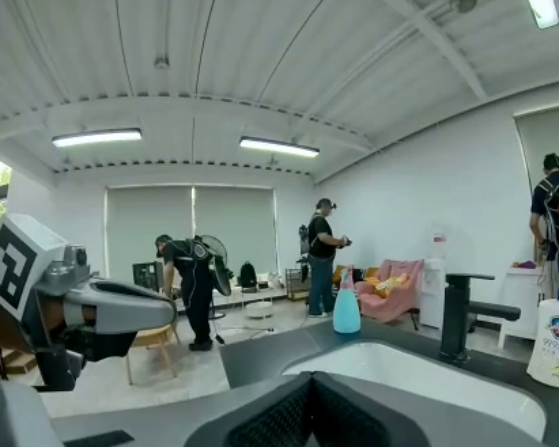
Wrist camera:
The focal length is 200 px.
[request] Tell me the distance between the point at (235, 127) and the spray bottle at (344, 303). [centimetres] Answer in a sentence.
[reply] The spray bottle at (344, 303) lies at a distance from the point at (235, 127) of about 317.7 centimetres.
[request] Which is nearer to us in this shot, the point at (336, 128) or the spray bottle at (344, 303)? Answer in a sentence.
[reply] Of the point at (336, 128) and the spray bottle at (344, 303), the one in front from the camera's view is the spray bottle at (344, 303).
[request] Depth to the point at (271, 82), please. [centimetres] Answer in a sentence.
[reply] Looking through the camera, the point at (271, 82) is about 222.1 centimetres away.
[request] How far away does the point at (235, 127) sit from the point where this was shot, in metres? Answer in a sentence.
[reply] From where the picture was taken, the point at (235, 127) is about 3.089 metres away.
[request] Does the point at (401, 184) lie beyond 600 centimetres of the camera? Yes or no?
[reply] no
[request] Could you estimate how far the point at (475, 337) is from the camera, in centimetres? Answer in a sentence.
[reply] In this image, the depth of the point at (475, 337) is roughly 134.3 centimetres.
